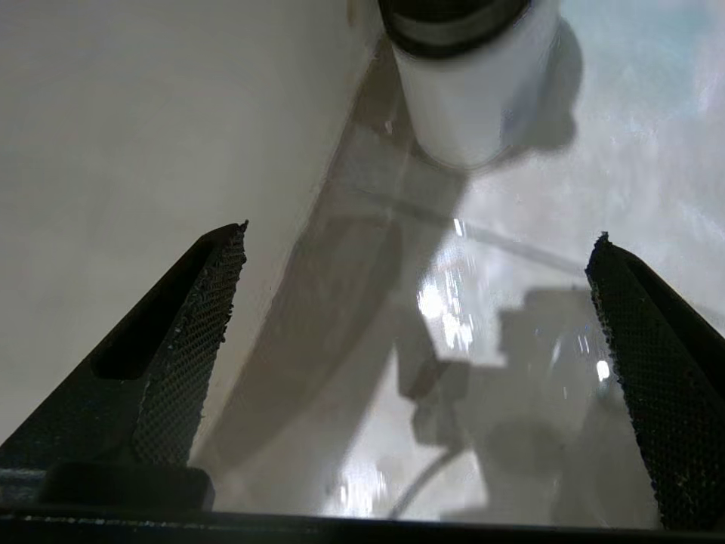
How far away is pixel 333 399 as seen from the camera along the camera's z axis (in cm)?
30.1

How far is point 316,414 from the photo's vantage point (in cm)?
30.3

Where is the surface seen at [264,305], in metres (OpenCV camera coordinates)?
(-0.063, 0.022, 0.313)

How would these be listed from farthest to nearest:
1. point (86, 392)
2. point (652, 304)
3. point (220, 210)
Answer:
point (220, 210)
point (652, 304)
point (86, 392)

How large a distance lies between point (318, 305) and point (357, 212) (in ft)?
0.210

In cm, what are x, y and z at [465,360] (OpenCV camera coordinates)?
(6.0, 5.2, 28.4)

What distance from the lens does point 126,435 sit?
0.065 metres

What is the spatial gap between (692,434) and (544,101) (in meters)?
0.255

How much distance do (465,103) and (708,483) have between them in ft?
0.607

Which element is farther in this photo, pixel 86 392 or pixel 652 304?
pixel 652 304

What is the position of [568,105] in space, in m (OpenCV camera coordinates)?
(0.122, -0.099, 0.285)

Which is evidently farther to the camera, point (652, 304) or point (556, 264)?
point (556, 264)

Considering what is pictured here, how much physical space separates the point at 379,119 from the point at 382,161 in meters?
0.027

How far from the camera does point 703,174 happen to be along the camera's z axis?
10.51 inches

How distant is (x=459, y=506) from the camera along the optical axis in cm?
27.8

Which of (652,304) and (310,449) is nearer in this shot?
(652,304)

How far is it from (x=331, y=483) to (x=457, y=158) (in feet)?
0.685

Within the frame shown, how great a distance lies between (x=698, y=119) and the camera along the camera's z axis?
26.9 centimetres

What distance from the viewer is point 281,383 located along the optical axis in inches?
12.20

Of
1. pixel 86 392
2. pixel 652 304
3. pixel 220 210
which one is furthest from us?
pixel 220 210

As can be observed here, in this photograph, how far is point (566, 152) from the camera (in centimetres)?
28.3

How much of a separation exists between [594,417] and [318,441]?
0.531 feet

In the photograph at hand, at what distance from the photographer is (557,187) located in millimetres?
283
